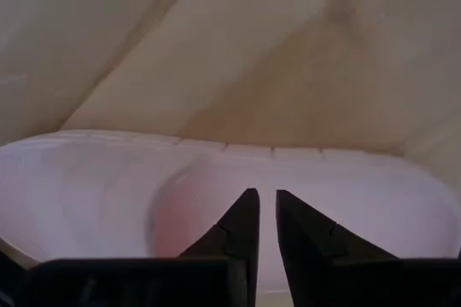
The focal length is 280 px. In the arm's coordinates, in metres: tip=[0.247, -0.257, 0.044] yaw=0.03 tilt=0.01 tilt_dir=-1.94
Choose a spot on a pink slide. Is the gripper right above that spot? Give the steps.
Pink slide: at (95, 205)
Where the gripper would land: (261, 164)
Error right in the image ≈ -0.098 m
Error up in the image ≈ -0.029 m
Image right, in the arm's axes = (cos(yaw), sin(yaw)) = (cos(0.03), sin(0.03)) = (1.000, 0.030)
Image up, in the arm's axes = (-sin(yaw), cos(yaw)) = (-0.030, 1.000)
Move = error right * image right + error up * image up = -0.098 * (1.000, 0.030) + (-0.029) * (-0.030, 1.000) = (-0.097, -0.032) m
Goal = tip + move = (0.247, -0.257) + (-0.097, -0.032) = (0.150, -0.289) m
Length of the move = sqrt((-0.097)^2 + (-0.032)^2) = 0.102 m
Lined up (within 0.02 m)? 0.102 >= 0.02, so no
